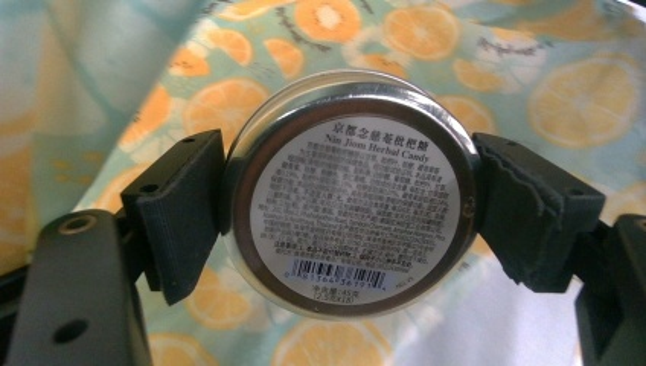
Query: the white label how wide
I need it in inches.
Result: approx. 2.3 in
